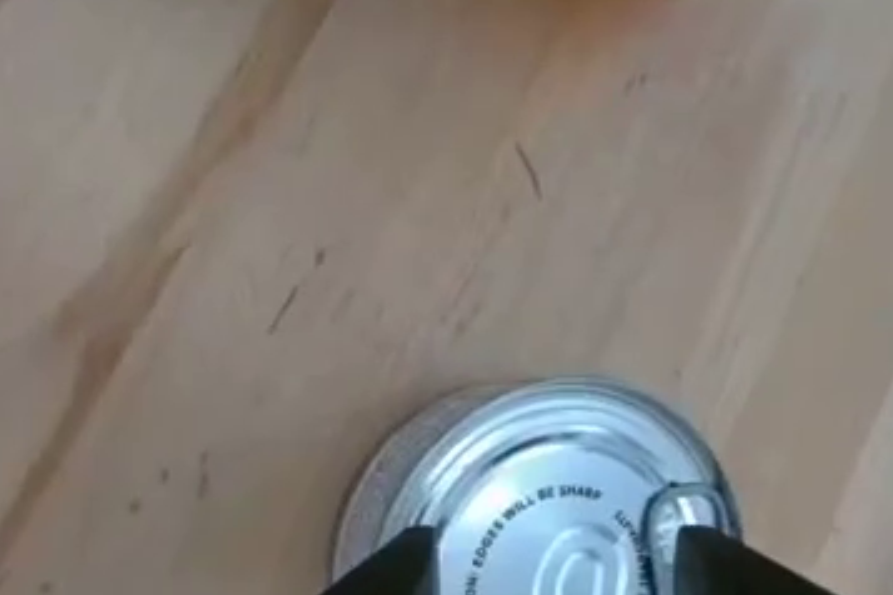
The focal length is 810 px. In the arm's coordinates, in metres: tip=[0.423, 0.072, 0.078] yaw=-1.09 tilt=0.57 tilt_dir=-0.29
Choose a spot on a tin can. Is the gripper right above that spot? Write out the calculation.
Tin can: at (559, 476)
Going straight down, the gripper lands at: (455, 534)
Gap right in the picture ≈ 0.020 m
Gap up in the picture ≈ 0.010 m
Picture right, in the arm's axes = (cos(yaw), sin(yaw)) = (cos(-1.09), sin(-1.09)) = (0.462, -0.887)
Picture up, in the arm's axes = (-sin(yaw), cos(yaw)) = (0.887, 0.462)
Move = gap right × picture right + gap up × picture up = 0.020 × (0.462, -0.887) + 0.010 × (0.887, 0.462) = (0.018, -0.013) m
New position = tip + move = (0.423, 0.072) + (0.018, -0.013) = (0.441, 0.059) m
Distance to move = √(0.018² + (-0.013)²) = 0.022 m
Lined up (within 0.02 m)? 0.022 ≥ 0.02, so no
